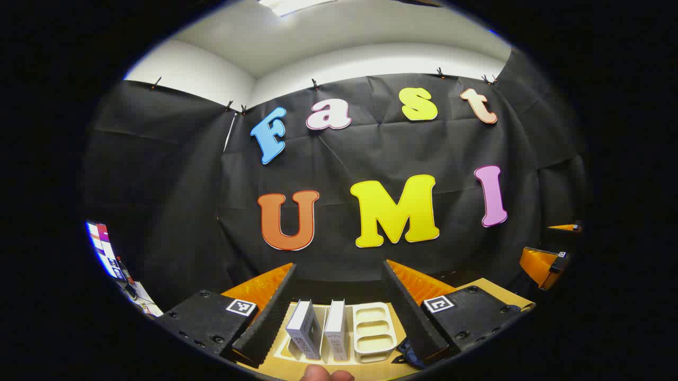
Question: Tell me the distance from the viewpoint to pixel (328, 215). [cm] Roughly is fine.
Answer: ~63 cm

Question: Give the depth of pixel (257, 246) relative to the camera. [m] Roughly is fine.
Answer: ~0.66 m

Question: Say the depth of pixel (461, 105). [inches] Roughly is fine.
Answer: ~22 in

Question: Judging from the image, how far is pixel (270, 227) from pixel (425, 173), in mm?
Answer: ~678 mm

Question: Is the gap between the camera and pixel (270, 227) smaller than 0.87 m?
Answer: yes

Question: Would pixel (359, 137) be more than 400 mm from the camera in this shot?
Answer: yes

